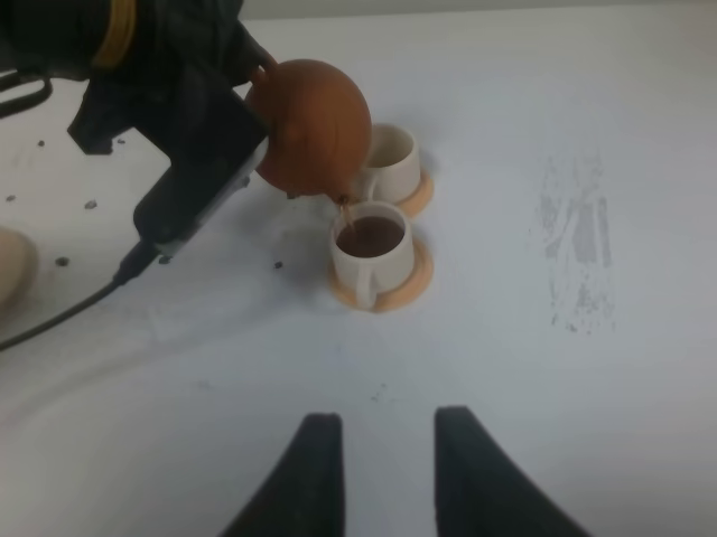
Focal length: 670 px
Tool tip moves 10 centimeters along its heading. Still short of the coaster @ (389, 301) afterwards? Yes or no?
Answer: Yes.
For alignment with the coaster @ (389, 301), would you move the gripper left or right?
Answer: Right.
